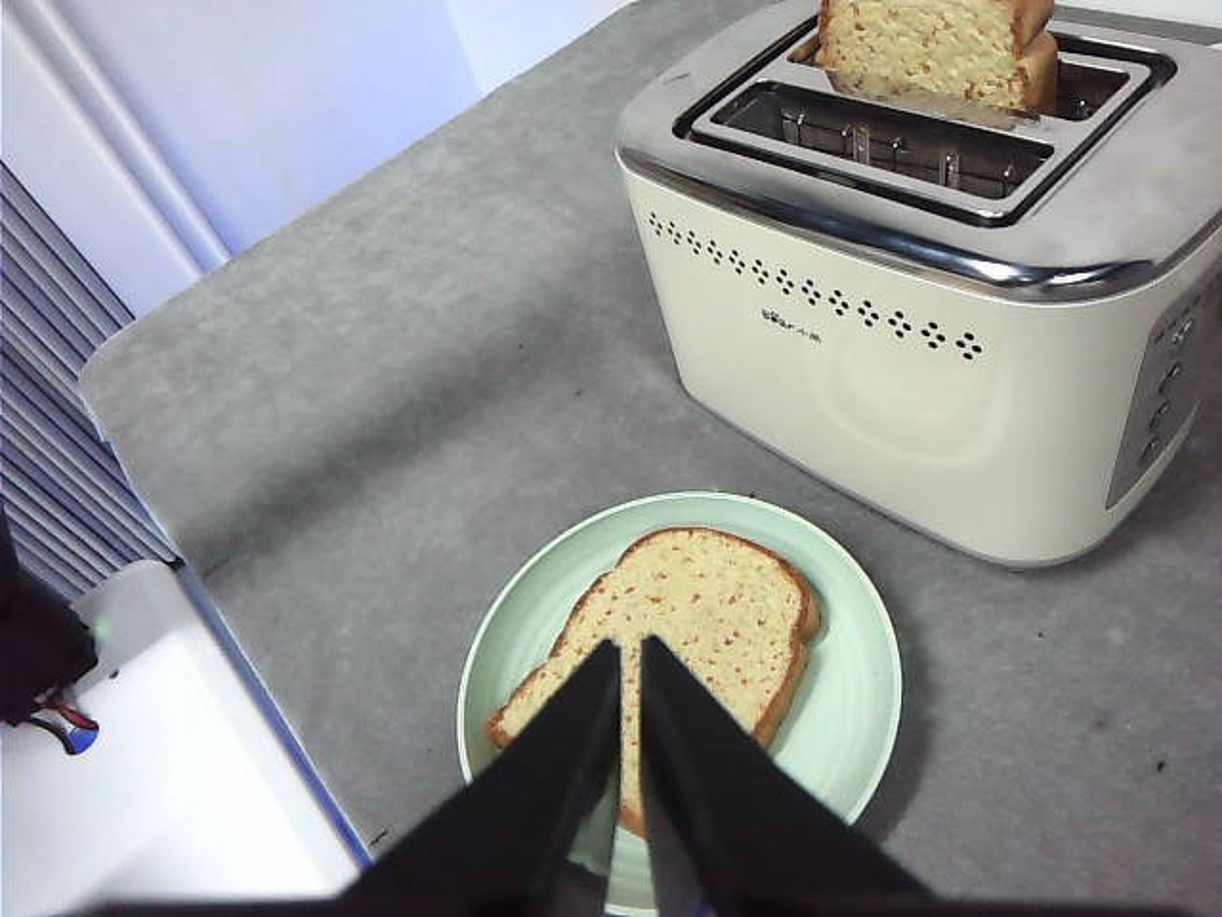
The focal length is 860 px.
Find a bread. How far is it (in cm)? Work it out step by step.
Position in the image: (986, 52)
Endpoints: (818, 55), (1056, 55)
Apparent size = 1056 - 818 = 238 px
True size ~ 9.9 cm
Distance from the camera = focal length * true size / apparent size = 860 * 9.9 / 238 = 35.8 cm
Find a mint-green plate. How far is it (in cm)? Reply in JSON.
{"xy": [833, 744], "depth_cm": 36.8}
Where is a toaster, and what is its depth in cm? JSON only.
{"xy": [948, 304], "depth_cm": 29.4}
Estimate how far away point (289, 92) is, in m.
1.30
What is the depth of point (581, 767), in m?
0.09
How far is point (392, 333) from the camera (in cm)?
64.4
